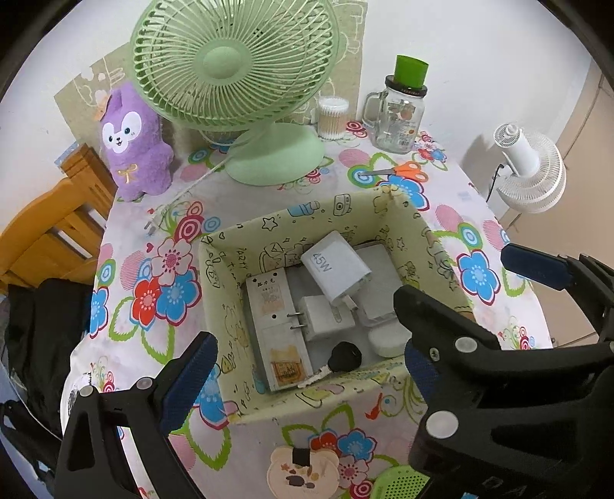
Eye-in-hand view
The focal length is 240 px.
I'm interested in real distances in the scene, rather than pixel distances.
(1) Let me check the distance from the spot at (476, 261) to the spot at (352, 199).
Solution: About 23 centimetres
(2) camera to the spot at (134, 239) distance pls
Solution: About 31 centimetres
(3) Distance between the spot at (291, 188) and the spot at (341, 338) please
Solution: About 23 centimetres
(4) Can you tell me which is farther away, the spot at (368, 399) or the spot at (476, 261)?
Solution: The spot at (476, 261)
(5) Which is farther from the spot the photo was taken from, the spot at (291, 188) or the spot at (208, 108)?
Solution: The spot at (291, 188)
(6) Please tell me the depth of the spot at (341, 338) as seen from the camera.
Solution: About 23 centimetres
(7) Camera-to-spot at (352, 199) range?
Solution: About 20 centimetres
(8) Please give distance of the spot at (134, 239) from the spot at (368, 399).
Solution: About 41 centimetres
